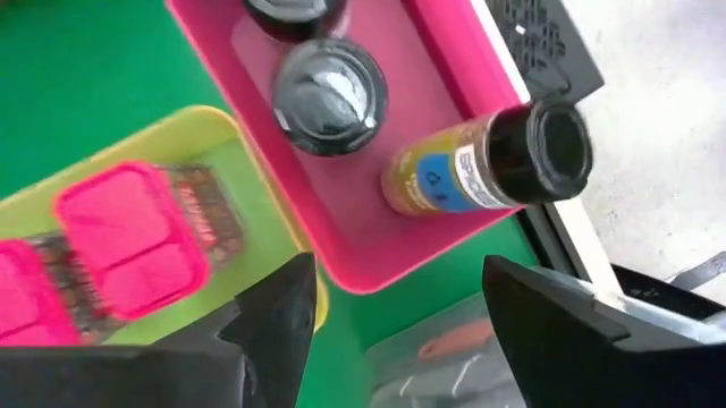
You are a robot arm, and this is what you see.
To line the gripper up with the pink tray @ (455, 57), it needs to move 4.0 cm to the right.
In the pointing direction, the distance still to close between the jaws and the pink tray @ (455, 57) is 13.6 cm.
To line the gripper up with the pink tray @ (455, 57) in its own frame, it must move 6.2 cm up.
